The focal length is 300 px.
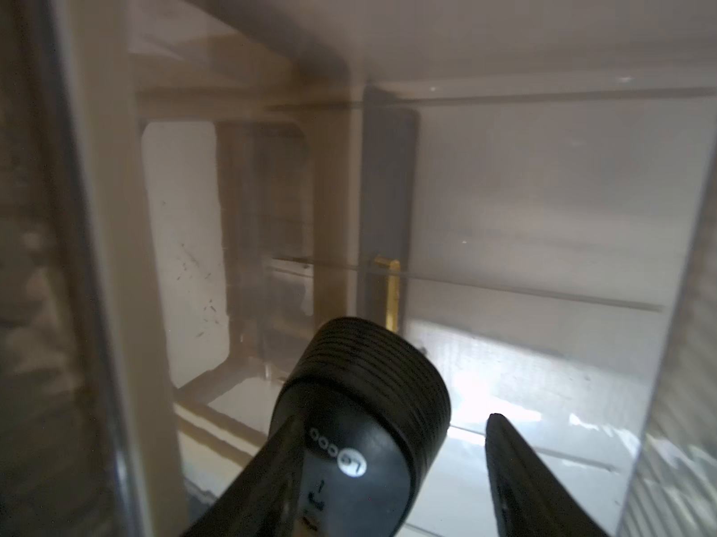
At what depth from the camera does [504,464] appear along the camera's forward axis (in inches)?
3.26

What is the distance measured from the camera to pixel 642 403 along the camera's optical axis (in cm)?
14.7

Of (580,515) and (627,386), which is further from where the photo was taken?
(627,386)

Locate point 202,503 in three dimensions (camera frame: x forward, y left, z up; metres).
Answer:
(0.165, 0.079, -0.112)

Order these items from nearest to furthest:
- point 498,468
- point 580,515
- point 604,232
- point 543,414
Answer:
point 580,515
point 498,468
point 604,232
point 543,414

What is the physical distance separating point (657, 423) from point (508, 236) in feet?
0.400

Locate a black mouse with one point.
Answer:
[365, 395]

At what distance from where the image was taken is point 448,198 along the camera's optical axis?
0.577ft

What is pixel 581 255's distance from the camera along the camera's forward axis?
0.487 ft

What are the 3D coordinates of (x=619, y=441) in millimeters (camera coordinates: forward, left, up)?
(156, -147, -92)

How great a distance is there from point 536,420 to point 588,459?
0.033m

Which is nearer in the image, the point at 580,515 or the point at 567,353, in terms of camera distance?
the point at 580,515

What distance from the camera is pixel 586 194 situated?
0.142m

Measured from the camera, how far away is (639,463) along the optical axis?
0.153 metres

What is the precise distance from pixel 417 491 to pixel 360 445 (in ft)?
0.082

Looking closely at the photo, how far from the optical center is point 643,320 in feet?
0.461

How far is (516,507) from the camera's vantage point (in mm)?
77

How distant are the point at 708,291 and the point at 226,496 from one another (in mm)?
206
